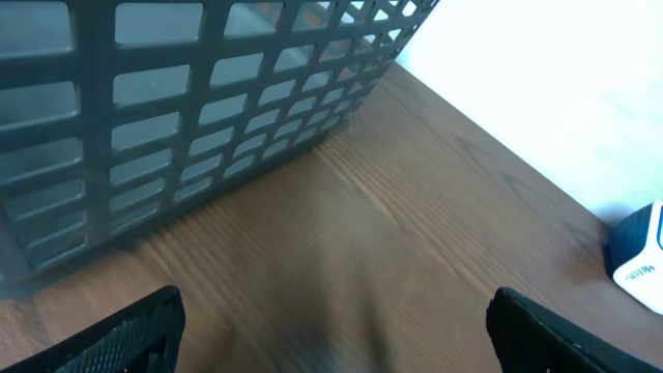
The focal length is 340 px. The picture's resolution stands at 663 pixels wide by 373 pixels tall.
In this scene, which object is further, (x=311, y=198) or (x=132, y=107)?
(x=311, y=198)

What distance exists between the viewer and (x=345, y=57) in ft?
0.684

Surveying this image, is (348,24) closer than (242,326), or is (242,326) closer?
(348,24)

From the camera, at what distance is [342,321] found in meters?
0.245

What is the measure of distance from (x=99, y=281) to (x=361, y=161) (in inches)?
10.23

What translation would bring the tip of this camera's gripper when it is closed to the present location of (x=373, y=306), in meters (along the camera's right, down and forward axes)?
(0.032, 0.060, 0.169)

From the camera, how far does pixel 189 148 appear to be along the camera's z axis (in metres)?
0.158

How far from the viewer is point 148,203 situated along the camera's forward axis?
177mm

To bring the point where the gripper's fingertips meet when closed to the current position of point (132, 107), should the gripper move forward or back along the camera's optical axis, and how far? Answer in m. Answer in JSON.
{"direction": "forward", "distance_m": 0.018}

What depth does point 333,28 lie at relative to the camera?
16.8cm

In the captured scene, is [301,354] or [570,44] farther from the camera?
[570,44]

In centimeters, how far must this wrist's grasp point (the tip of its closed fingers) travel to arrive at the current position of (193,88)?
9.3

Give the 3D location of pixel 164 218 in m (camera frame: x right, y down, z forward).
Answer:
(-0.112, 0.021, 0.220)

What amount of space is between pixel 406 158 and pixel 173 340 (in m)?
0.363

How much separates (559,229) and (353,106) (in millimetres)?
366

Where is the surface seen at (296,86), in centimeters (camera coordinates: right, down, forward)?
(-2.1, -5.7, 19.0)

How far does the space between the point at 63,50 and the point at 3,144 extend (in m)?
0.033

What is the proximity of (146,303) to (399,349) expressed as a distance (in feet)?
0.709

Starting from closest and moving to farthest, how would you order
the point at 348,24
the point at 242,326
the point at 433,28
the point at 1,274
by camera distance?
the point at 1,274, the point at 348,24, the point at 242,326, the point at 433,28

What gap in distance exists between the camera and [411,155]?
1.402 ft

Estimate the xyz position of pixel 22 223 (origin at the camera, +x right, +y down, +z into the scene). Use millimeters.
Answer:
(-110, 13, 118)

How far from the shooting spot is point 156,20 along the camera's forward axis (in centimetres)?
32.7

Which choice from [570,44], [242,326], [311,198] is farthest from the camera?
[570,44]

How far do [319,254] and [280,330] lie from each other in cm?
6.9

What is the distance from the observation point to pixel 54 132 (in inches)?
3.90

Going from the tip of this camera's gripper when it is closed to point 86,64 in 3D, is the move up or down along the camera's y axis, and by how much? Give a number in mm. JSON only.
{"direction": "up", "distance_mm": 67}

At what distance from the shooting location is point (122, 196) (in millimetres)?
160
